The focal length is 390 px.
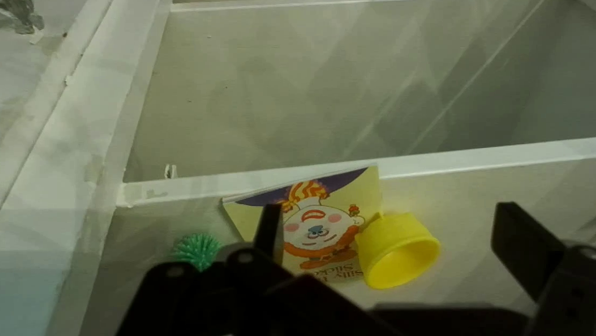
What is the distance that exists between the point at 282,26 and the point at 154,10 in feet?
0.491

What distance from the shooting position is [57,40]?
305mm

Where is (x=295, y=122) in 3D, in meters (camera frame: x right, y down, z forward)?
(-0.004, -0.067, 0.585)

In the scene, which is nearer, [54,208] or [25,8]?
[54,208]

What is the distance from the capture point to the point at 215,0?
729 millimetres

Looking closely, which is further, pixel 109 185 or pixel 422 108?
pixel 422 108

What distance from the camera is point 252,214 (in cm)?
26.4

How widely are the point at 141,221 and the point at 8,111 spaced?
0.099 m

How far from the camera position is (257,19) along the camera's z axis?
1.536 ft

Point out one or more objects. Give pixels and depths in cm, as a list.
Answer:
- picture booklet (319, 231): 29.2 cm
- yellow bowl (398, 249): 28.1 cm
- green spiky ball (197, 249): 26.5 cm

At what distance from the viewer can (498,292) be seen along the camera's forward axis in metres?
0.415

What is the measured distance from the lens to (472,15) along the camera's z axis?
0.491 m

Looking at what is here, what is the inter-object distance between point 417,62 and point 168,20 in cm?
32.1

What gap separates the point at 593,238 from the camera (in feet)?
1.177

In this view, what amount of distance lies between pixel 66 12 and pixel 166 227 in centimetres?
21.2

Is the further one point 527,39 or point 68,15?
point 527,39

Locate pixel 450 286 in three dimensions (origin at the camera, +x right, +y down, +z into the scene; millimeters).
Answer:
(153, 119, 390)

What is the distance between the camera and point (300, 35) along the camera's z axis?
488 mm
